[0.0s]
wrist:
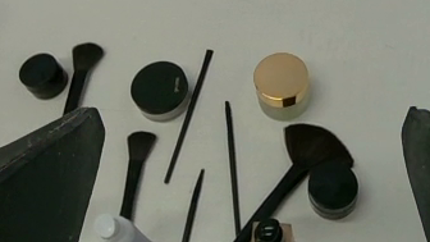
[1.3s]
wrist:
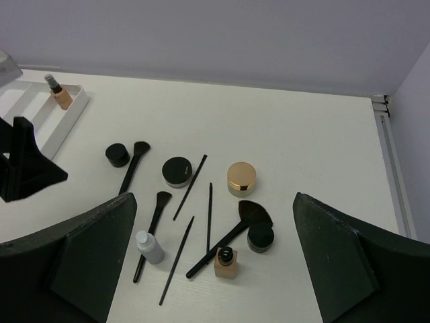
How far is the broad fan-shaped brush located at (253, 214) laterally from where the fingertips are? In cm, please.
7.6 cm to the right
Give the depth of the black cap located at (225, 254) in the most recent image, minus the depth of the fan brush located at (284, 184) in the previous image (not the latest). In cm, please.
-10.1 cm
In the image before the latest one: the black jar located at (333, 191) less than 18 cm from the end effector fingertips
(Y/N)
N
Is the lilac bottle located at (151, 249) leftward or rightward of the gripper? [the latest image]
left
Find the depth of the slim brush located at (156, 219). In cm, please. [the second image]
50.4 cm
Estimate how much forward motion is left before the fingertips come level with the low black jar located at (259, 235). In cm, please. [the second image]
11.8 cm
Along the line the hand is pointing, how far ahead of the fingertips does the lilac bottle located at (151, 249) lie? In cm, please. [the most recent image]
8.0 cm
